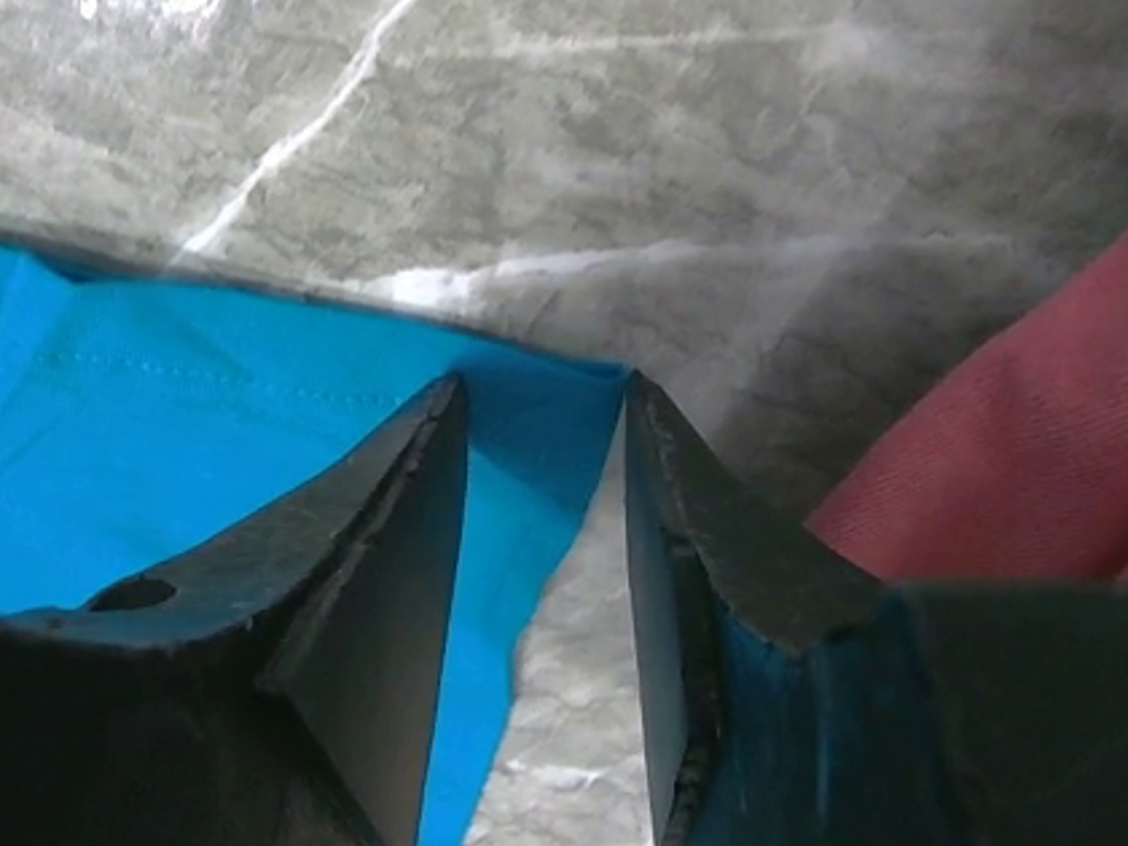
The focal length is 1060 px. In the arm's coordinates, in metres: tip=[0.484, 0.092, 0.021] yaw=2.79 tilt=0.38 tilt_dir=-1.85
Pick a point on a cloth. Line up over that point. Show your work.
Cloth: at (1, 431)
Where the gripper would land: (543, 395)
Gap right in the image ≈ -0.083 m
Gap up in the image ≈ -0.009 m
Image right, in the arm's axes = (cos(yaw), sin(yaw)) = (cos(2.79), sin(2.79)) = (-0.939, 0.344)
Image up, in the arm's axes = (-sin(yaw), cos(yaw)) = (-0.344, -0.939)
Move = gap right × image right + gap up × image up = -0.083 × (-0.939, 0.344) + (-0.009) × (-0.344, -0.939) = (0.081, -0.020) m
New position = tip + move = (0.484, 0.092) + (0.081, -0.020) = (0.565, 0.072) m
Length of the move = √(0.081² + (-0.020)²) = 0.083 m
Lined up to begin with (within 0.02 m)? 0.083 ≥ 0.02, so no
